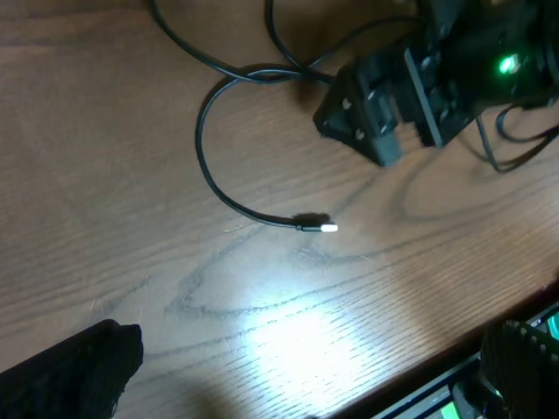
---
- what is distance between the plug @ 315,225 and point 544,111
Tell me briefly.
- Straight line: 0.280 m.
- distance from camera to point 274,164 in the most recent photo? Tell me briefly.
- I'd say 0.324 m.
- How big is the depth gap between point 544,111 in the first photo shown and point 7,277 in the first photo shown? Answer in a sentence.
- Point 544,111 in the first photo shown is farther by 0.084 m.
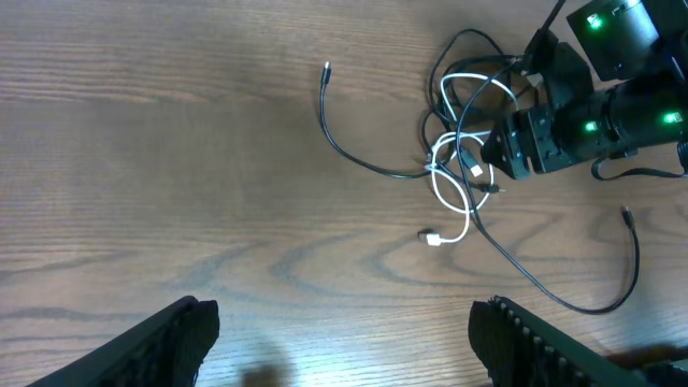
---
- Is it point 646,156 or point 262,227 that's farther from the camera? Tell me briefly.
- The more distant is point 646,156.
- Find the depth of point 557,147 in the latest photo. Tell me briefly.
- 0.337 m or so.
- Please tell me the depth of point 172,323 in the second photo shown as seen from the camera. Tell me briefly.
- It's roughly 0.079 m from the lens.
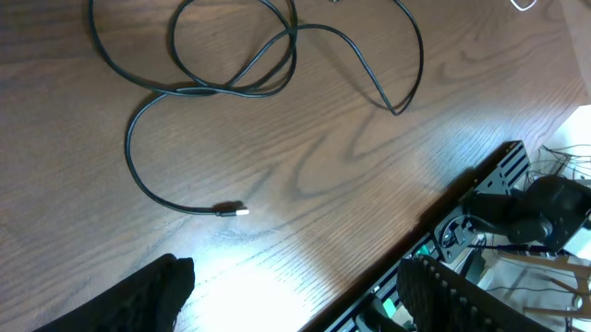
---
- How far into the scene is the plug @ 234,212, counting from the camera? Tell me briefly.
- Depth: 0.338 m.
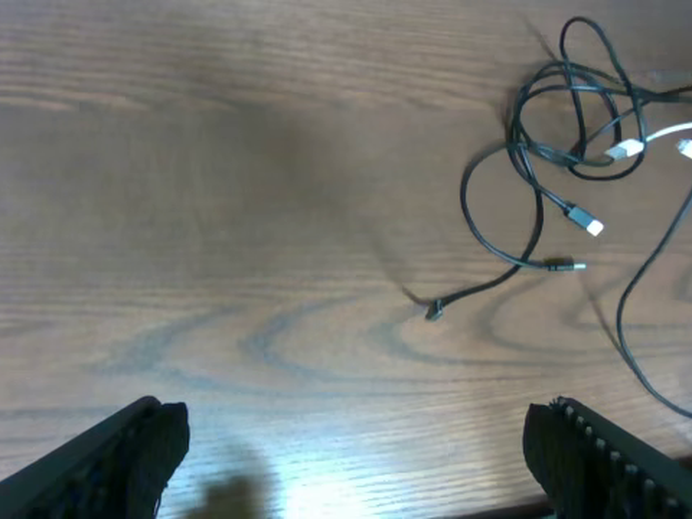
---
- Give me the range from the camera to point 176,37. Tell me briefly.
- It's 0.436 m away.
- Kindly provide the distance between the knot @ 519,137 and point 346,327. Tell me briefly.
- About 0.271 m, straight-line.
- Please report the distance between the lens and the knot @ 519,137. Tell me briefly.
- Its depth is about 0.485 m.
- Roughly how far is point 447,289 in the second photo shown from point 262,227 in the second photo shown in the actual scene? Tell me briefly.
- They're about 0.242 m apart.
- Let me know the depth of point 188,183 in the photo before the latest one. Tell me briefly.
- The depth is 0.320 m.
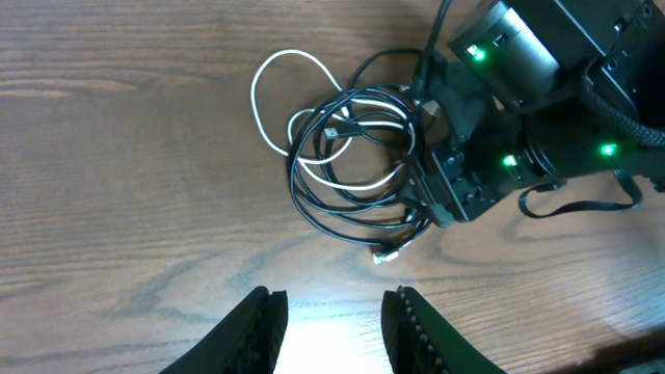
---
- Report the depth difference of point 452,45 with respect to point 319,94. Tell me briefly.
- About -0.192 m.
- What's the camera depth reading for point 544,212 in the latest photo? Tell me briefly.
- I'd estimate 0.400 m.
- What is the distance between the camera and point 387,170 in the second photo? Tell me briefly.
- About 0.461 m.
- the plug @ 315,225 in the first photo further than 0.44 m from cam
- no
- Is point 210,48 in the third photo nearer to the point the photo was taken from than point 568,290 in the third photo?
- yes
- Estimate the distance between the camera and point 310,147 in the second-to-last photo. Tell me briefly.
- Its depth is about 0.439 m.
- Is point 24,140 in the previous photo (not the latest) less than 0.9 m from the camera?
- yes
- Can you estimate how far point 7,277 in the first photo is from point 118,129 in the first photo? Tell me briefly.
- roughly 0.134 m
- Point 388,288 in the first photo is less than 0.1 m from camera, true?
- no
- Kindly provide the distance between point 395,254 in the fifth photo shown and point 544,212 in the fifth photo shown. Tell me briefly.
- ~0.195 m
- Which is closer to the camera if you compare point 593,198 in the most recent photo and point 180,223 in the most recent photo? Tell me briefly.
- point 180,223 in the most recent photo
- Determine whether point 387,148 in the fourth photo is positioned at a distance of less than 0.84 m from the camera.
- yes
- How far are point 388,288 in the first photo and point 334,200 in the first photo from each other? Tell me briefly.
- 0.102 m or so.
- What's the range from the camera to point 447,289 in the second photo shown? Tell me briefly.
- Somewhere near 0.439 m.
